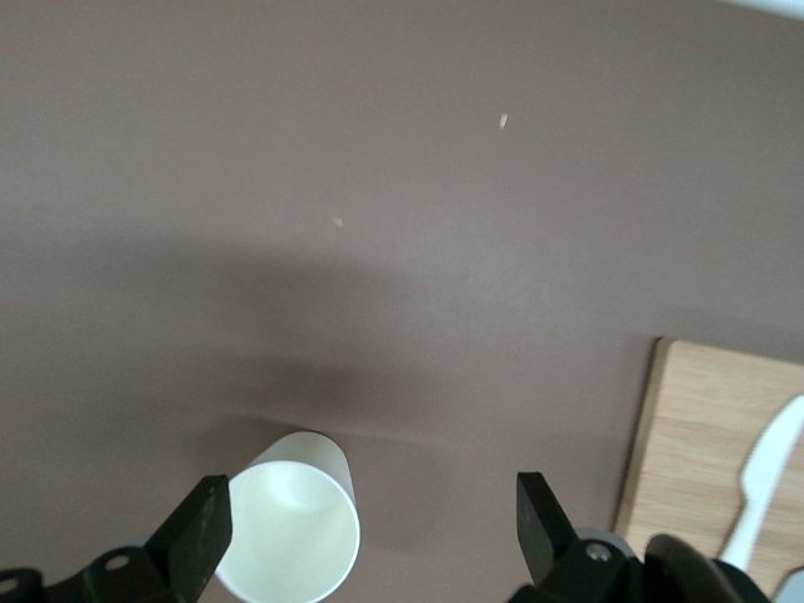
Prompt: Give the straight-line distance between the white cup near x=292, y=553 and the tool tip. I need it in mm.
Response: 147 mm

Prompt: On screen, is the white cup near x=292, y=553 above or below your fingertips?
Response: below

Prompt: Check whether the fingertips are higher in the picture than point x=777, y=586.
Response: yes

